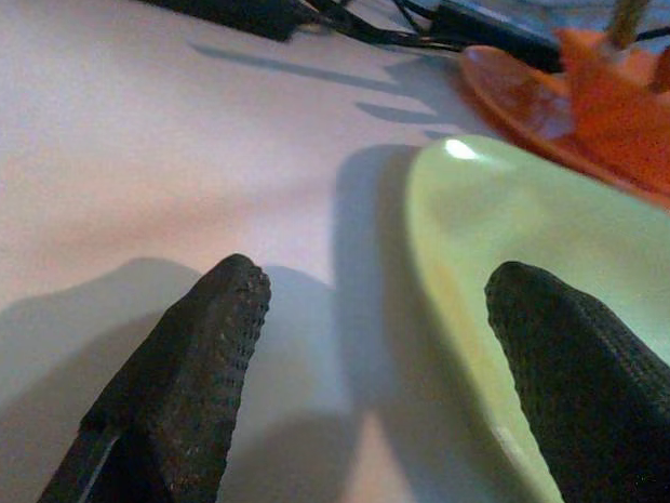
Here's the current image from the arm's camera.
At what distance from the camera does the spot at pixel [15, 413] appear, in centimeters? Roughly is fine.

8 cm.

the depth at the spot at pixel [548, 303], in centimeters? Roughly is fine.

8 cm.

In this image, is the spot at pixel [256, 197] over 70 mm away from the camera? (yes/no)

Yes.

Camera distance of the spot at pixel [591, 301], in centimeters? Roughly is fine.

8 cm.

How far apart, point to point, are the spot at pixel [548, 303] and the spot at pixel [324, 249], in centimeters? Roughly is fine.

7 cm.

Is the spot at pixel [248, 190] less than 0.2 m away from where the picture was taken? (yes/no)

Yes.

